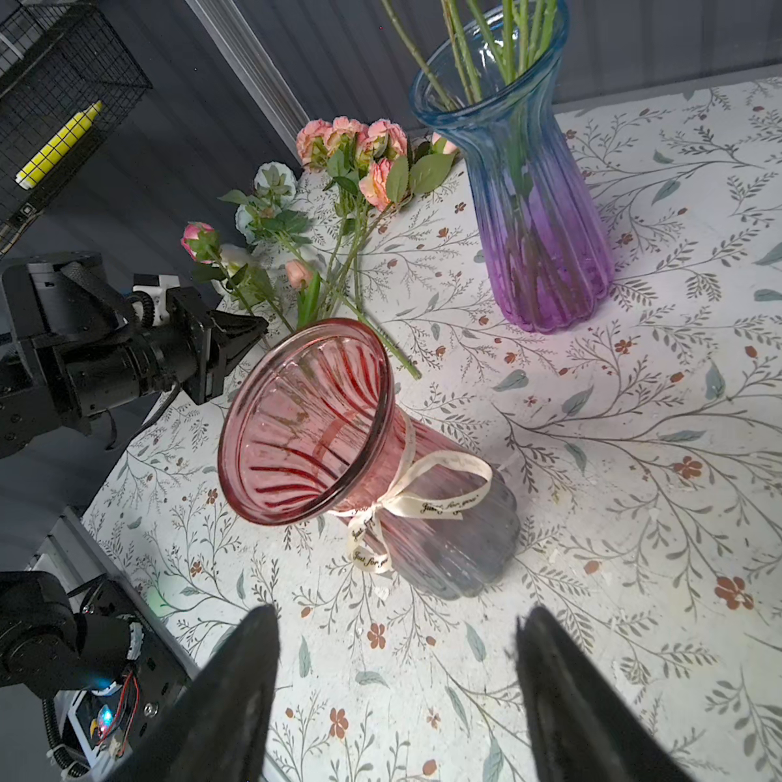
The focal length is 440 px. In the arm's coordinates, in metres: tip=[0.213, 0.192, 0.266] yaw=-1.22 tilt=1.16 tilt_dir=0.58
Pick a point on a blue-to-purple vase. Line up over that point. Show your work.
Blue-to-purple vase: pixel (535, 203)
Where the gripper would land: (581, 689)
Offset right in the image ≈ 0.054 m, after correcting for the viewing angle (in raw pixels, the point is left of the landing spot)
Offset up in the image ≈ 0.259 m
Image right, in the arm's axes = (cos(yaw), sin(yaw)) = (cos(-1.22), sin(-1.22)) = (0.344, -0.939)
Image up, in the arm's axes = (-sin(yaw), cos(yaw)) = (0.939, 0.344)
Move = offset right × image right + offset up × image up = 0.054 × (0.344, -0.939) + 0.259 × (0.939, 0.344) = (0.262, 0.038) m
New position = tip + move = (0.213, 0.192) + (0.262, 0.038) = (0.475, 0.230) m
Distance to move = √(0.262² + 0.038²) = 0.265 m
Already lined up (within 0.02 m)? 0.265 ≥ 0.02, so no
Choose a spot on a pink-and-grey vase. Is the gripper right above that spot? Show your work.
Pink-and-grey vase: pixel (324, 432)
Where the gripper would land: (581, 689)
Offset right in the image ≈ -0.091 m
Offset up in the image ≈ 0.114 m
Image right, in the arm's axes = (cos(yaw), sin(yaw)) = (cos(-1.22), sin(-1.22)) = (0.344, -0.939)
Image up, in the arm's axes = (-sin(yaw), cos(yaw)) = (0.939, 0.344)
Move = offset right × image right + offset up × image up = -0.091 × (0.344, -0.939) + 0.114 × (0.939, 0.344) = (0.076, 0.125) m
New position = tip + move = (0.213, 0.192) + (0.076, 0.125) = (0.289, 0.317) m
Distance to move = √(0.076² + 0.125²) = 0.146 m
Lined up (within 0.02 m)? 0.146 ≥ 0.02, so no
